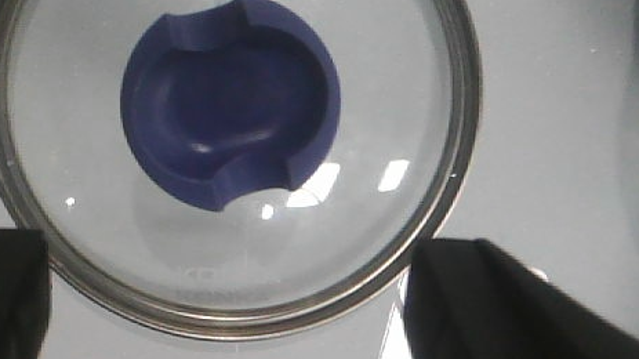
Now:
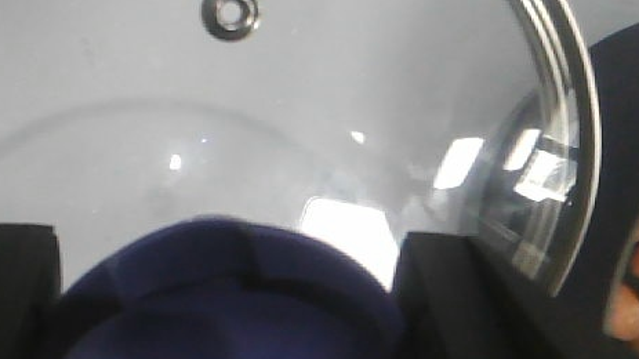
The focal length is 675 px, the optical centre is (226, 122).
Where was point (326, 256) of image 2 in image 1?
on the gripper
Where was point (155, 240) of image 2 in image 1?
on the gripper
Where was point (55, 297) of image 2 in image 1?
on the gripper
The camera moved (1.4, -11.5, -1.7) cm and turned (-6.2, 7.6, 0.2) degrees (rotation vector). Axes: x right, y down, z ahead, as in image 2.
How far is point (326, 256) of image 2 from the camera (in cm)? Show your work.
Same point in image 1: it moves with the camera, so can't triangulate
Depth by eye ≈ 9.5 cm
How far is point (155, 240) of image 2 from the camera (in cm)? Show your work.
Same point in image 1: it moves with the camera, so can't triangulate
Depth by eye ≈ 9.6 cm
